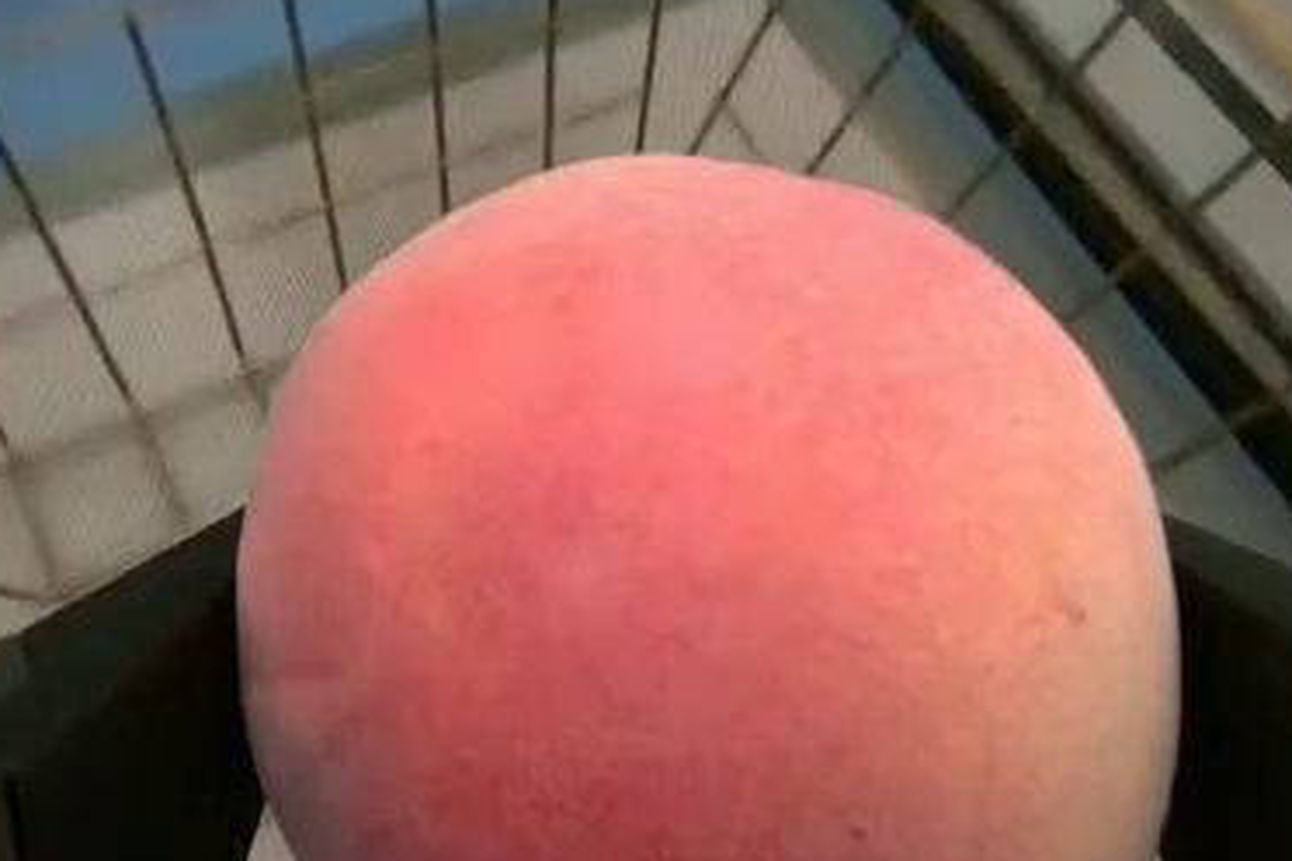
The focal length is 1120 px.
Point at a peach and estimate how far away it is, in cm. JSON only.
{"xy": [703, 553], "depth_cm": 6.9}
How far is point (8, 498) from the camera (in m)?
0.221
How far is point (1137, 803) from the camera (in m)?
0.072
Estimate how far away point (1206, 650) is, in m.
0.082
